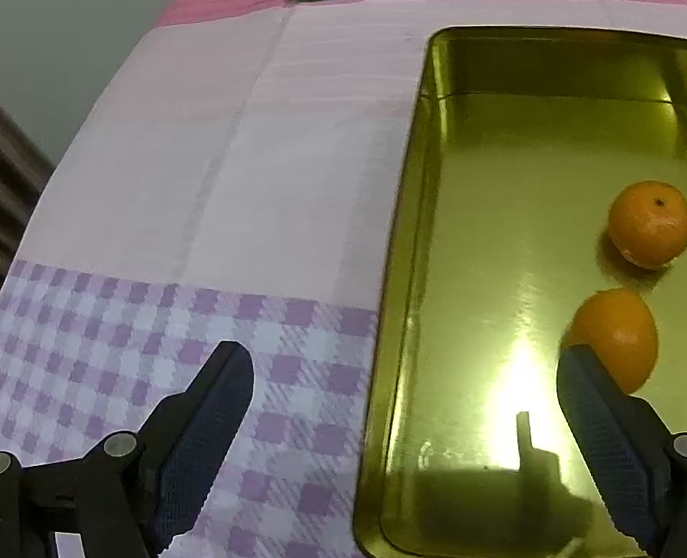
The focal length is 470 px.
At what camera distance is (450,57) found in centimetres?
22.0

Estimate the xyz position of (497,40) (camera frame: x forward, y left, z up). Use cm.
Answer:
(20.6, -7.5, 11.9)

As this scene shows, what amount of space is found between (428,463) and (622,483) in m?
0.11

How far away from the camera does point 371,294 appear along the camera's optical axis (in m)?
0.21

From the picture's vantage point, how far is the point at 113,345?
0.23 metres

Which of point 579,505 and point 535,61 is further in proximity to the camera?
point 535,61

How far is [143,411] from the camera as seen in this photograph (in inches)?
8.39

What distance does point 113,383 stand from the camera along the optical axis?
8.84 inches

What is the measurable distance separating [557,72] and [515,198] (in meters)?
0.08

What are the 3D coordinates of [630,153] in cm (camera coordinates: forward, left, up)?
(20.3, -14.6, 6.2)

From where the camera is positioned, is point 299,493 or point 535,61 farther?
point 535,61

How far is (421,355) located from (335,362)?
0.04 m

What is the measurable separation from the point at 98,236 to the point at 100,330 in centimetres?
6.7

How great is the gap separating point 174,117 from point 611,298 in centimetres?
29.3

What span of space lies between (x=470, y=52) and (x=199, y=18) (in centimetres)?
28.2

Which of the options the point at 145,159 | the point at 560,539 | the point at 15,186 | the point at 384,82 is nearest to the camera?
the point at 560,539

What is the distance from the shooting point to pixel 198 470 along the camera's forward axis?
8.7cm

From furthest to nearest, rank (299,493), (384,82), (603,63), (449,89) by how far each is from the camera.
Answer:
(384,82), (449,89), (603,63), (299,493)

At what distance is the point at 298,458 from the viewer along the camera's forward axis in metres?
0.18

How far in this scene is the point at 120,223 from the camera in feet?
0.89

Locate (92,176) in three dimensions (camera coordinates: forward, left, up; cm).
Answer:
(30.3, 18.5, 6.8)

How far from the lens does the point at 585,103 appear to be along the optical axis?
224 mm

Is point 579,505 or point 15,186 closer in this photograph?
point 579,505
